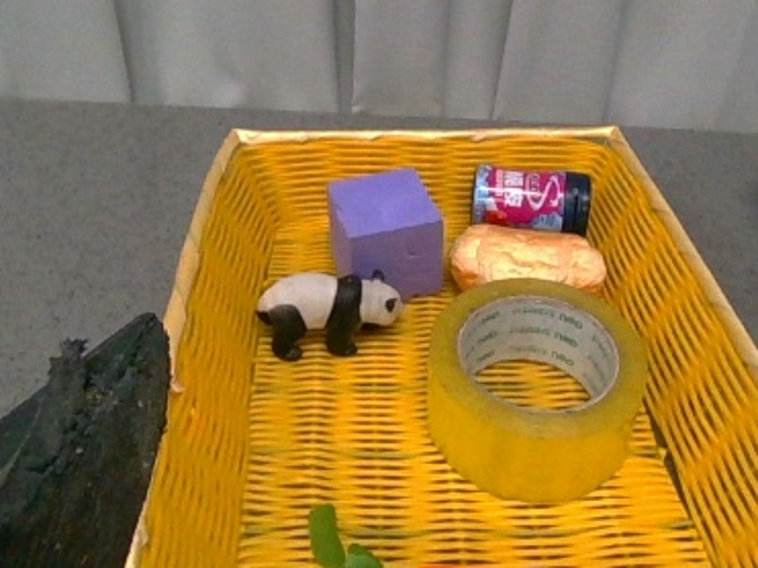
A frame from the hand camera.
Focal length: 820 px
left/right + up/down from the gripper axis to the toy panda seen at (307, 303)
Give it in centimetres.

left by 7.6 / down by 21.1

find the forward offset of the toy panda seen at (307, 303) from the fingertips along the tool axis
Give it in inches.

11.1

